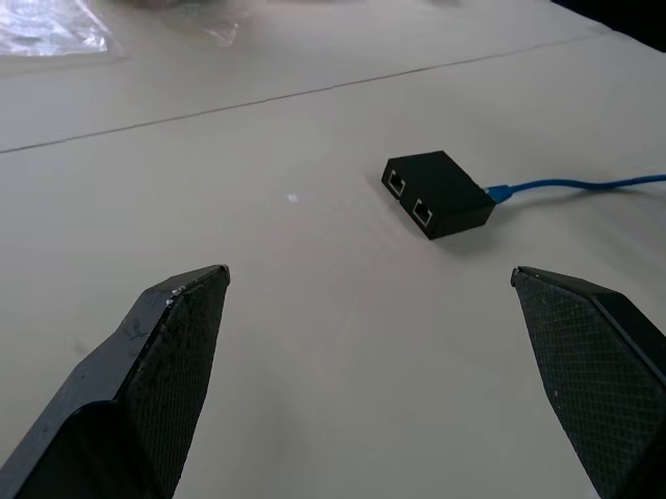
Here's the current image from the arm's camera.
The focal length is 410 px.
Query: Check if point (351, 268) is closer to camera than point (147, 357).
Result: No
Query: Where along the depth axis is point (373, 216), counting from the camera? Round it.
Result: 24 cm
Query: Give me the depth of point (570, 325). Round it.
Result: 8 cm
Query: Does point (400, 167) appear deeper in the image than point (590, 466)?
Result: Yes
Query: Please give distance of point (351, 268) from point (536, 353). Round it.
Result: 13 cm
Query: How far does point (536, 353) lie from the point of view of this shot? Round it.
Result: 9 cm
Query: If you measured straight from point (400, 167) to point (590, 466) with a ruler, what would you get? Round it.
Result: 20 cm
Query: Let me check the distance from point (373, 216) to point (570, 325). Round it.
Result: 17 cm
